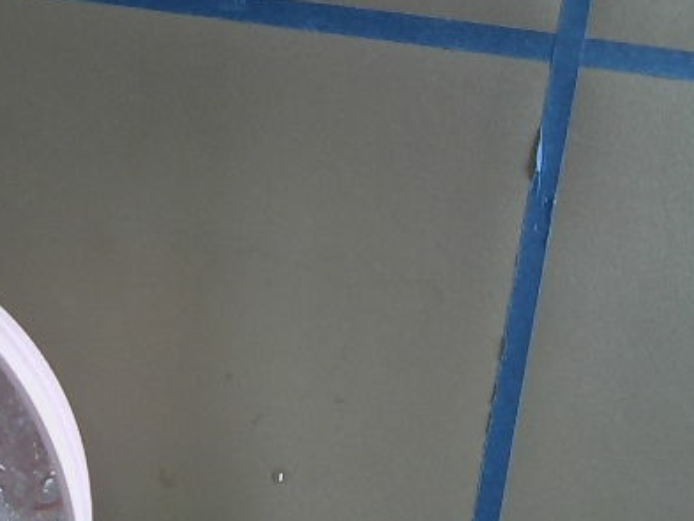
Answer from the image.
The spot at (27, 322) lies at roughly 30.4 cm from the camera.
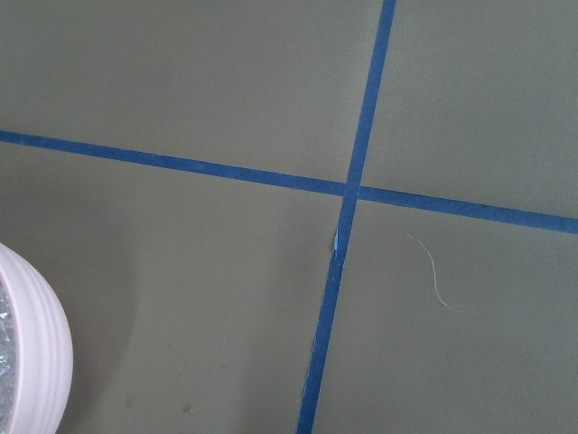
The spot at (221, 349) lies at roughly 29.5 cm from the camera.
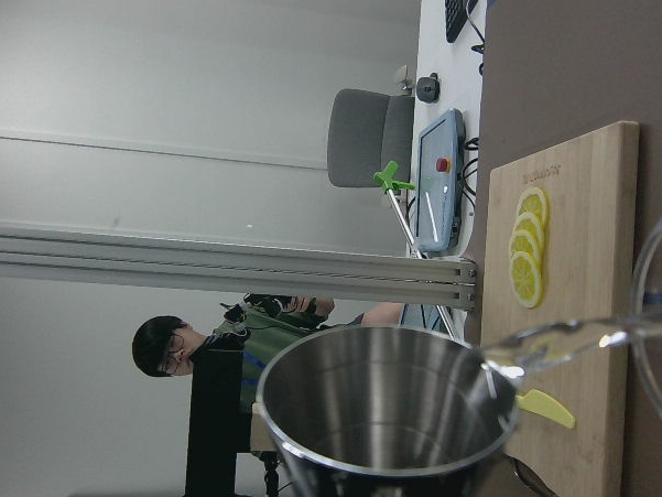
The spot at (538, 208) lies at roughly 51.5 cm from the camera.
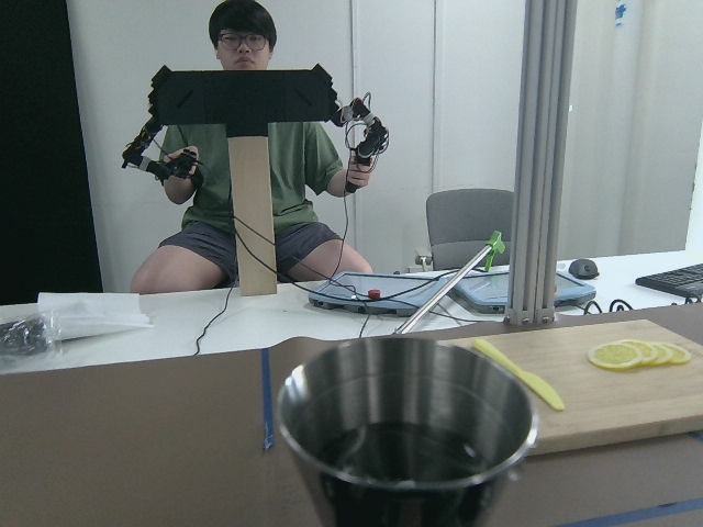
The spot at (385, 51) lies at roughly 246.9 cm from the camera.
